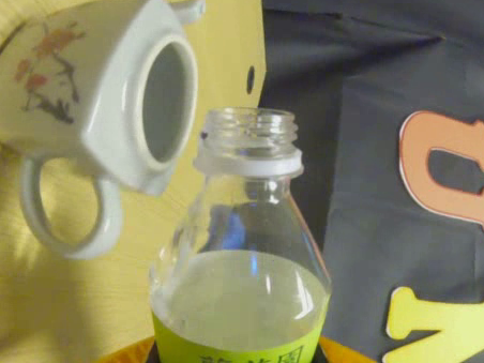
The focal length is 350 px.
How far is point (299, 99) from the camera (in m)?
0.727
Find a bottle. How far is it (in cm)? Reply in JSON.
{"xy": [237, 272], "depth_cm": 9.5}
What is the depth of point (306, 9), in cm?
76.9
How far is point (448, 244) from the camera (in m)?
0.600
